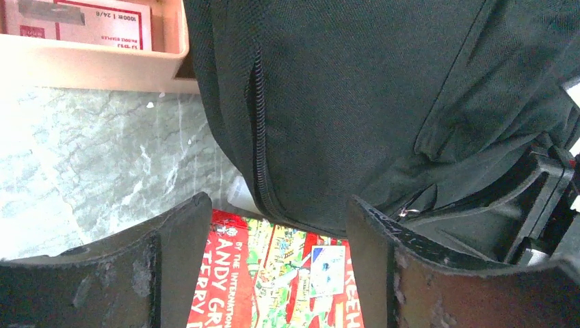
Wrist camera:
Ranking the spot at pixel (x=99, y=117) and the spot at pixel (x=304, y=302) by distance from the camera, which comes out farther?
It's the spot at pixel (x=304, y=302).

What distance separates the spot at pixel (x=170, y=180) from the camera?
It's 208 millimeters away.

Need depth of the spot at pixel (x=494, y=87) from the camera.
About 214 millimeters from the camera.

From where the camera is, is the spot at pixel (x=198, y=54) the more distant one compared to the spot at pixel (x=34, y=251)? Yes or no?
no

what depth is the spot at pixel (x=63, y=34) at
Estimated at 162 millimeters.

